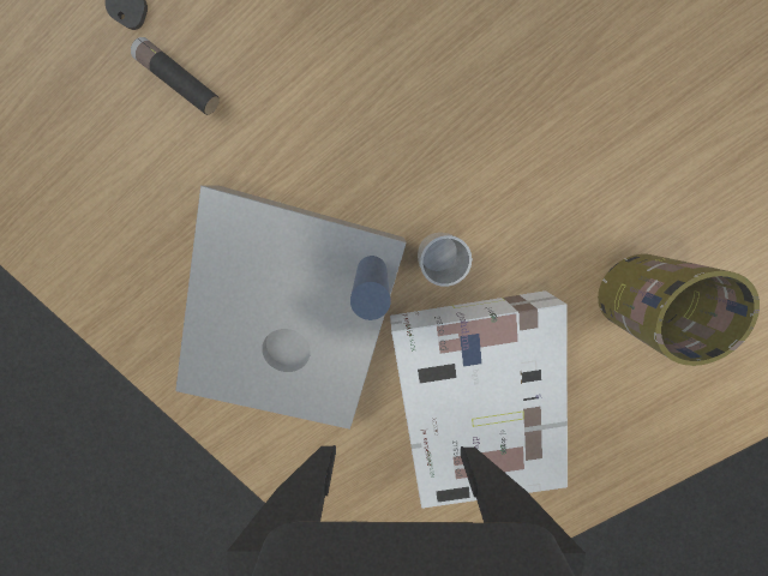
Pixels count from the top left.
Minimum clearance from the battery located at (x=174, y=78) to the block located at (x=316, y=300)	4 cm
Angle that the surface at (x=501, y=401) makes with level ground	0 deg
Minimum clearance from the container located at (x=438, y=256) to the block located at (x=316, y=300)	1 cm
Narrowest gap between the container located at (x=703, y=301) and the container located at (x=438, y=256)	11 cm
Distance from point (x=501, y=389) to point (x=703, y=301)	15 cm
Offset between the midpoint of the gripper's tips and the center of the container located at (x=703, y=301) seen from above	20 cm
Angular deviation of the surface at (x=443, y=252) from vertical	90 deg
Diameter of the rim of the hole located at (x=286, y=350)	4 cm
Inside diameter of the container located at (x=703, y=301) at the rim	6 cm
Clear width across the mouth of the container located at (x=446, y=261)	3 cm
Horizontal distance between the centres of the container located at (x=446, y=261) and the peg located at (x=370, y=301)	5 cm
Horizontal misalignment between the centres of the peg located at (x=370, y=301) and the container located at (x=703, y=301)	21 cm
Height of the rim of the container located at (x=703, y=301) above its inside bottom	6 cm
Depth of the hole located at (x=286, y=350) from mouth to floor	1 cm
